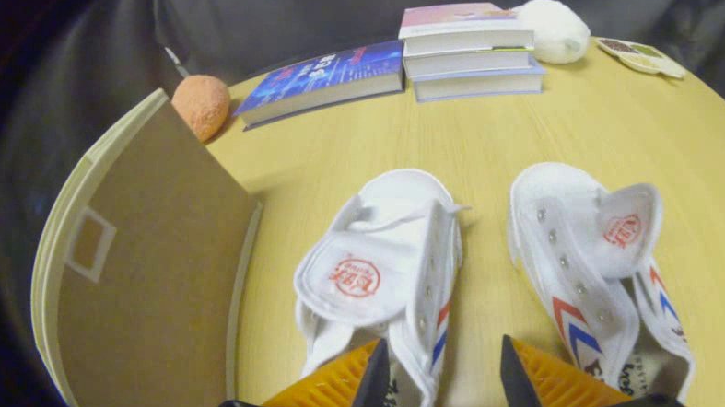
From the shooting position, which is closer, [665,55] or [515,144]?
[515,144]

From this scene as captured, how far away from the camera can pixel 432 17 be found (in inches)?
14.85

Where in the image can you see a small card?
(642,57)

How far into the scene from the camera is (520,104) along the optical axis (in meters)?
0.314

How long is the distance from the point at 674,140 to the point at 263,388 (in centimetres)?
53.3

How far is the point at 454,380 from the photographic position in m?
0.146

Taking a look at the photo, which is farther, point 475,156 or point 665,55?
point 665,55

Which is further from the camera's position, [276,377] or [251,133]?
[251,133]

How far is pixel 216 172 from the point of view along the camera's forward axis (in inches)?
10.57

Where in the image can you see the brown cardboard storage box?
[145,275]

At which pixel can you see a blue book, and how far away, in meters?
(320, 77), 0.439 meters

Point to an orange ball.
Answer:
[202,105]

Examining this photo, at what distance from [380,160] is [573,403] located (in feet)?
0.924

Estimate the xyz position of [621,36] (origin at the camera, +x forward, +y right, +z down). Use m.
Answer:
(0.461, 0.622, -0.562)

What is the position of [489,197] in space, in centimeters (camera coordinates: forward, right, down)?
(23.1, 10.3, -0.7)

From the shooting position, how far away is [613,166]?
215 millimetres

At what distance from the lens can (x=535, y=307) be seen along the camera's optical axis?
0.528 ft

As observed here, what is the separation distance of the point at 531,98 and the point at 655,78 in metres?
0.323

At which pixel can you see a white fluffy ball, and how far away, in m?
[555, 29], 0.306 m

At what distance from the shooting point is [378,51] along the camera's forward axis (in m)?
0.462

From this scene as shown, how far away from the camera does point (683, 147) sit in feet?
0.668

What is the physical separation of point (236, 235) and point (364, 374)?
21.9 centimetres
